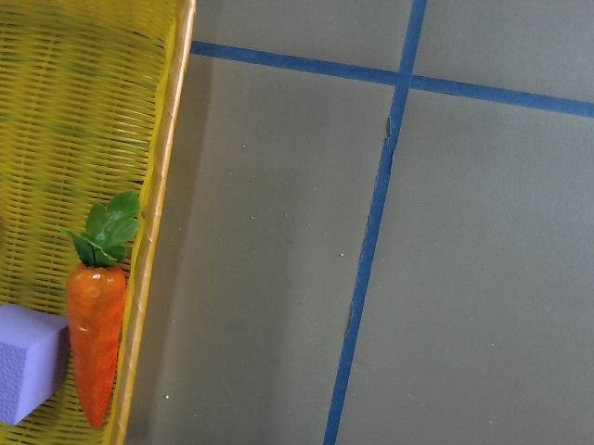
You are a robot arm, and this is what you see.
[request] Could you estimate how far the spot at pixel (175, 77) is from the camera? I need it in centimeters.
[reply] 27.5 centimeters
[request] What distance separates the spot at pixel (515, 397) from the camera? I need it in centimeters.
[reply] 33.8 centimeters
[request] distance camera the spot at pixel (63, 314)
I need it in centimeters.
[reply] 35.8 centimeters
